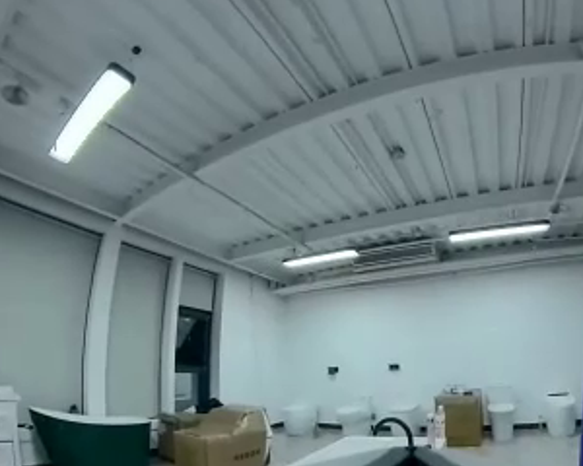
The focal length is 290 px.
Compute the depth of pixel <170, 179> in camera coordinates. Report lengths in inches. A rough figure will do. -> 120 inches
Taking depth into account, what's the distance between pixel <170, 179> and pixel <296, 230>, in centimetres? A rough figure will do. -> 166 centimetres
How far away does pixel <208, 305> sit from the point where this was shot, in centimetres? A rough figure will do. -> 467 centimetres
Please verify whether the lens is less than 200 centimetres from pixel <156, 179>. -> No
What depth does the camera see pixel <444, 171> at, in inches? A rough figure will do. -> 101 inches
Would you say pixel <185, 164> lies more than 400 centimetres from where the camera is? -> No
